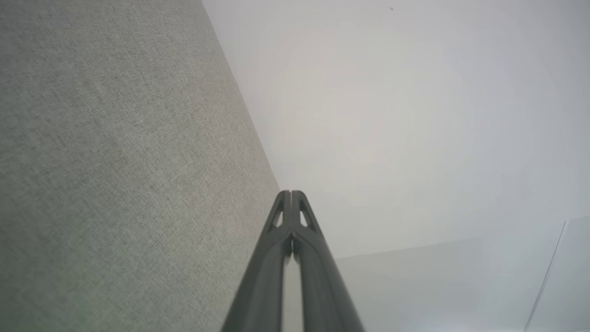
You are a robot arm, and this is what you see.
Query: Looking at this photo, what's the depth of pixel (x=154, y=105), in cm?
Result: Approximately 20.1 cm.
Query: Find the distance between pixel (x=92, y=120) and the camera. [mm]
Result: Approximately 145 mm.
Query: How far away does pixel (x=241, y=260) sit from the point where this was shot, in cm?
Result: Approximately 27.5 cm.
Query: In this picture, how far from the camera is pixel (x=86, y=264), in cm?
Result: Approximately 12.7 cm.
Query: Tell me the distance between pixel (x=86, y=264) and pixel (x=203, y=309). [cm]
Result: Approximately 10.9 cm.
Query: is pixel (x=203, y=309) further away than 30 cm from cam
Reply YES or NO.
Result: NO.
